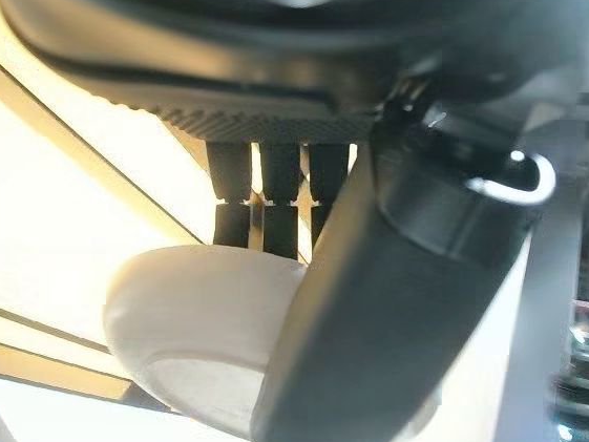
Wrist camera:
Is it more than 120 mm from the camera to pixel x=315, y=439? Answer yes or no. No.
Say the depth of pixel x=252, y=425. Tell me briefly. The z-distance from the camera to pixel x=252, y=425 is 9.0 cm.
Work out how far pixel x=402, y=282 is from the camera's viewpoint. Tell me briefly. The distance between the lens and pixel x=402, y=282 is 6.1 cm.
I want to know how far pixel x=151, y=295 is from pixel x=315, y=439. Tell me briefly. Straight-line distance, pixel x=151, y=295 to pixel x=315, y=439: 6.1 cm.
